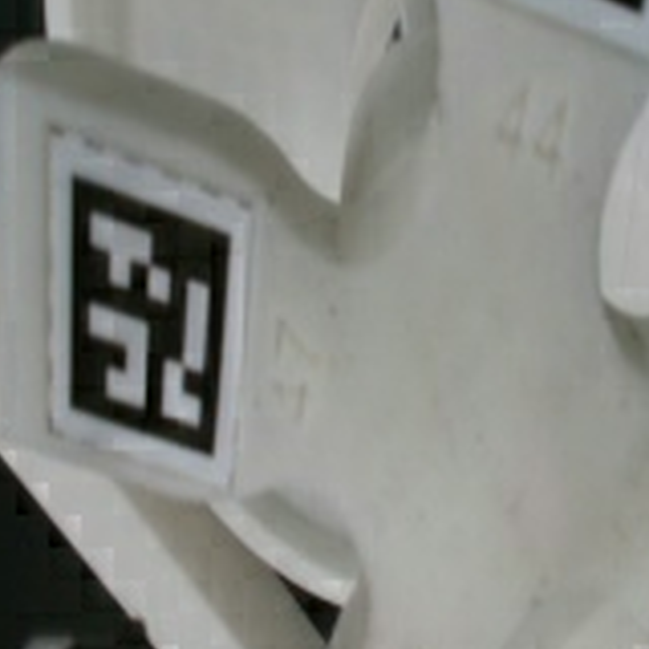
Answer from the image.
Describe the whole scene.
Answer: A pale, smooth-surfaced part with curved edges fills most of the blurry view. A black-and-white patterned square is mounted on its left side, and faint numbers are marked on the surface. Dark areas show around some of the edges.
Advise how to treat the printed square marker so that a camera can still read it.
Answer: Keep it clean, flat and uncovered.
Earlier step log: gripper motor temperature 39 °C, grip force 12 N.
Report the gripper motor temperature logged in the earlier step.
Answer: 39 °C
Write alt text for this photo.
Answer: A close-up of a pale, curved part with a black-and-white square marker and faint numbers on its surface.
Which sits further from the lens, the surface at column 306, row 127 or the point at column 448, row 306? Tell me briefly.
Answer: Farther: the surface at column 306, row 127
Please give distance of the point at column 448, row 306 from the surface at column 460, row 123. Tell me briefly.
Answer: Roughly 1.4 cm in a straight line.
